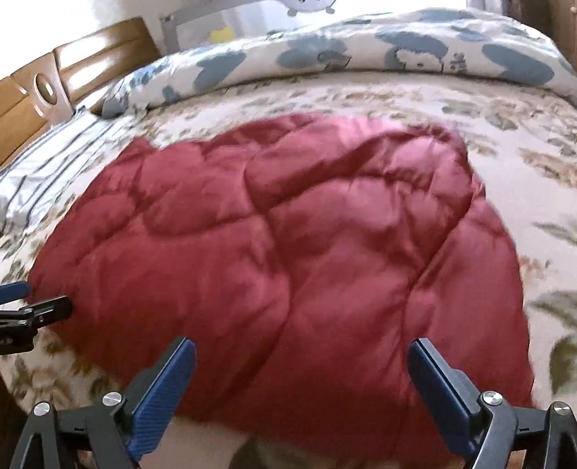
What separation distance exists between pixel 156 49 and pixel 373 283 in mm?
2037

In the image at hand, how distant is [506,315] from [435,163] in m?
0.137

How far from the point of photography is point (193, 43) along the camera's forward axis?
4.728 ft

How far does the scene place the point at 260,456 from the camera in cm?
14.6

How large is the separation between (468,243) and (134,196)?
11.43 inches

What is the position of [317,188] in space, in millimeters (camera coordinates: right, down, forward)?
(19, -32, 192)

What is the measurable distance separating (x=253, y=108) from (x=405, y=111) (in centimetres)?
37.2

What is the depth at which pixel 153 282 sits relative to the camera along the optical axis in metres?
0.160

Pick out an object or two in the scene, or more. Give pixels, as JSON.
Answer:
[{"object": "striped pillow", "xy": [46, 167]}]

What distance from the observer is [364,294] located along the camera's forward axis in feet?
0.450

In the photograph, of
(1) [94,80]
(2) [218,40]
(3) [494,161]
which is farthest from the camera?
(2) [218,40]

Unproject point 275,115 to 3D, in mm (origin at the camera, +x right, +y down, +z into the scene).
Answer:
(-31, -271, 602)

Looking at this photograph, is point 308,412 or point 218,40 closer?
point 308,412

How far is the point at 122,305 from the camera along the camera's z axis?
15.7cm

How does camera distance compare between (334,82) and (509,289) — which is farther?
(334,82)

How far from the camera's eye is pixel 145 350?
144 mm

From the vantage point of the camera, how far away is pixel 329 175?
0.199m

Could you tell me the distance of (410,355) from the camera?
95 millimetres
